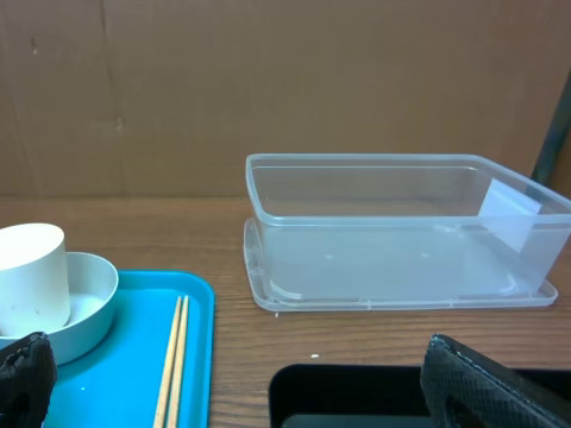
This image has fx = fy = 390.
The approach depth from the fingertips to the cup at x=14, y=293 is about 0.168 m.
The approach depth from the fingertips to the bowl at x=93, y=275 is about 0.246 m.
Relative to the end effector, the bowl at x=93, y=275 falls on the left.
With respect to the gripper tips, the lateral displacement of the cup at x=14, y=293 is 0.171 m left.
